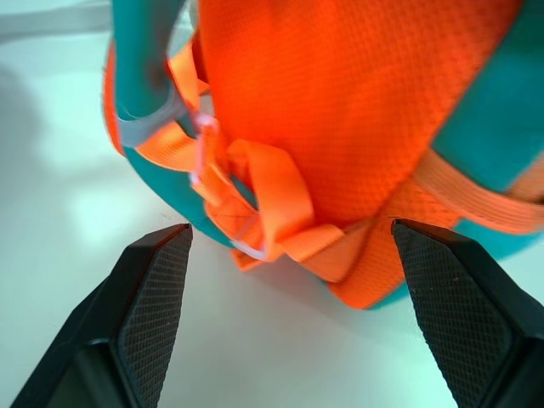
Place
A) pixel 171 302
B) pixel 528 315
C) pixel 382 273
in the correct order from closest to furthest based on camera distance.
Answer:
pixel 528 315, pixel 171 302, pixel 382 273

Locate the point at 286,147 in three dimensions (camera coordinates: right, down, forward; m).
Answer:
(0.007, -0.023, 0.136)

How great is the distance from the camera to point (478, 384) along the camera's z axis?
64mm

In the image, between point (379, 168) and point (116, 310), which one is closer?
point (116, 310)

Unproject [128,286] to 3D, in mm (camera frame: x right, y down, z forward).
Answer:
(-27, 16, 65)

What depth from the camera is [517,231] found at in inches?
3.74

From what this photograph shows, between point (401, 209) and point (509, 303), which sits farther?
point (401, 209)

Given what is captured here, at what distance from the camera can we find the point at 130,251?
0.250 ft

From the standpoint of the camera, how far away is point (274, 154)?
12.4 centimetres

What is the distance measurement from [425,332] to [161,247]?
6.9 centimetres

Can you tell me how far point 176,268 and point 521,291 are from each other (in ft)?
0.25

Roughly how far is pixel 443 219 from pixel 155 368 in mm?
86

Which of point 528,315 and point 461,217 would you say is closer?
point 528,315

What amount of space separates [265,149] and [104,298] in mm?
76

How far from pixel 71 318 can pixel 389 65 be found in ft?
0.32

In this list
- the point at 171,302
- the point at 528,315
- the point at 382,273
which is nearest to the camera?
the point at 528,315

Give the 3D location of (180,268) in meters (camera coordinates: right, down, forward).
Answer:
(-0.024, 0.018, 0.092)

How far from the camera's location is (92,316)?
0.198 feet

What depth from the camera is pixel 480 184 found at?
0.09 m

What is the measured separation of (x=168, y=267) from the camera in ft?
0.27

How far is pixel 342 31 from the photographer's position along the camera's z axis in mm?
99

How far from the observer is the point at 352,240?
0.12 m
